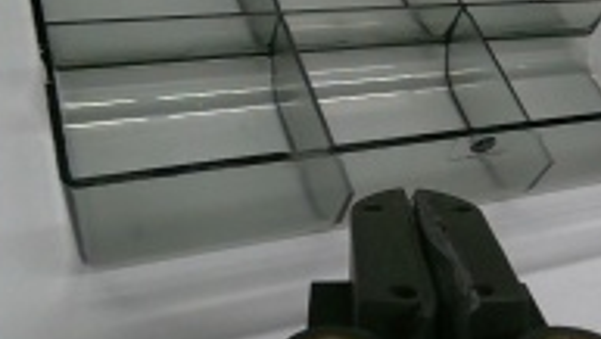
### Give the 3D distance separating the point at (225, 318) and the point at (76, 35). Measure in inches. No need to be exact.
~3in

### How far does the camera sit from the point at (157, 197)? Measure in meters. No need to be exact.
~0.14m

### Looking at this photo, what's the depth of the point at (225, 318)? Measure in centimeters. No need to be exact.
~16cm

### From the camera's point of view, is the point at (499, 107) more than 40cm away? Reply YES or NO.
NO

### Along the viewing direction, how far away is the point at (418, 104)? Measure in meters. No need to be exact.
~0.21m

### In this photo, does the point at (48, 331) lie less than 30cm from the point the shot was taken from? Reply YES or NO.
YES

